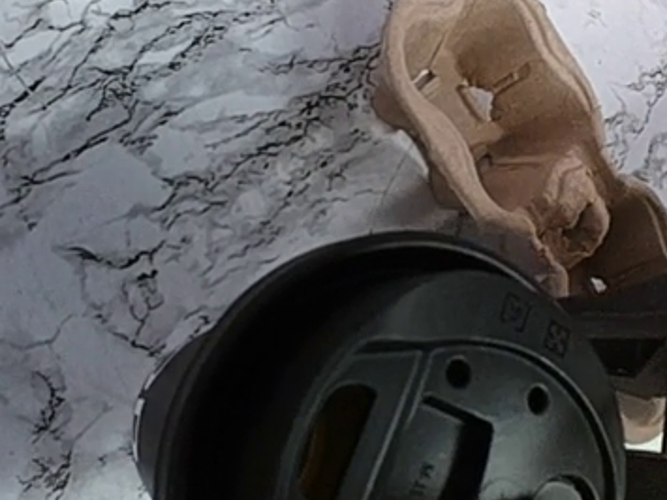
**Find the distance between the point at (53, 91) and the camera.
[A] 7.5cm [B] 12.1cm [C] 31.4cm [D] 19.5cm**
[D] 19.5cm

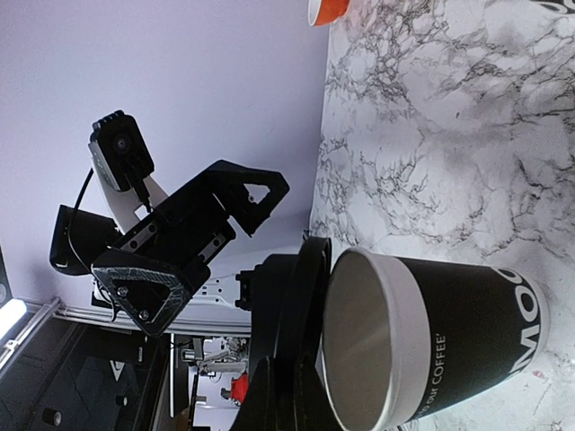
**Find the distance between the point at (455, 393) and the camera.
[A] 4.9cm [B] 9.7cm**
[B] 9.7cm

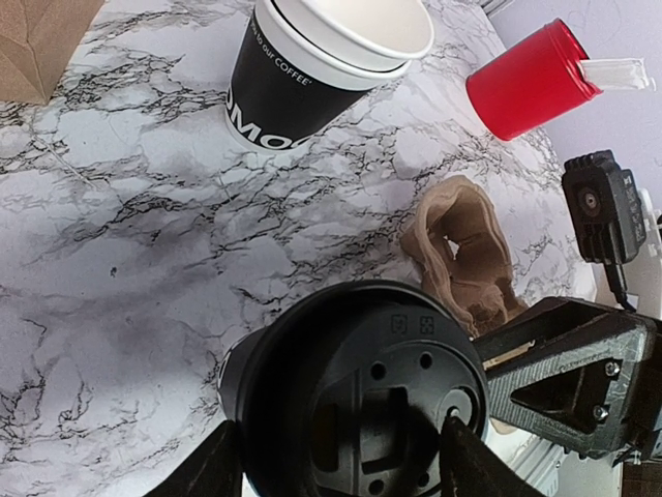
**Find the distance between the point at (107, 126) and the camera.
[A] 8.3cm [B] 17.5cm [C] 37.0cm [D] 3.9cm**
[B] 17.5cm

